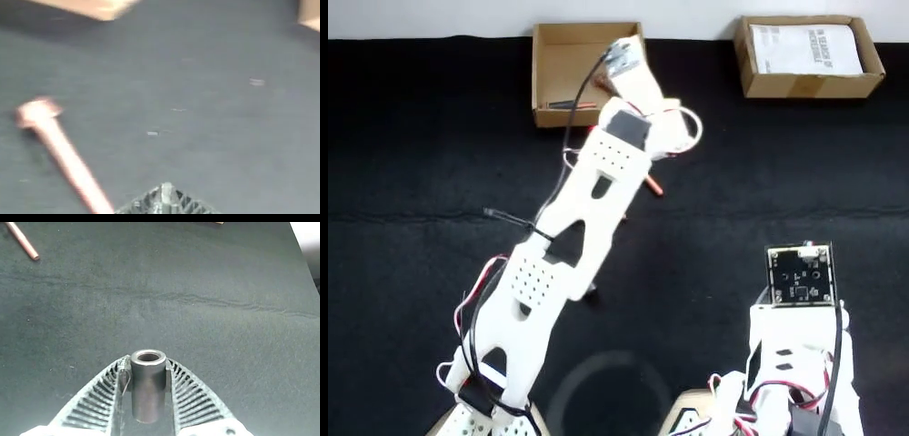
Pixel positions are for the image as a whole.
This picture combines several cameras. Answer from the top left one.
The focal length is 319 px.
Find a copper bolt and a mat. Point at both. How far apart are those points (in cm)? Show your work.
Copper bolt: pixel (65, 163), depth ≈ 17.7 cm
Mat: pixel (282, 163), depth ≈ 24.8 cm
Difference in the image plane ≈ 13.8 cm
Depth difference = 24.8 - 17.7 = 7.1 cm
Straight-line distance = sqrt(difference in the image plane^2 + depth difference^2) = sqrt(13.8^2 + 7.1^2) = 15.5 cm
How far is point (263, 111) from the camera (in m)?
0.24
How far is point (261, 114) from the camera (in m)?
0.24
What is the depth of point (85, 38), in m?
0.18
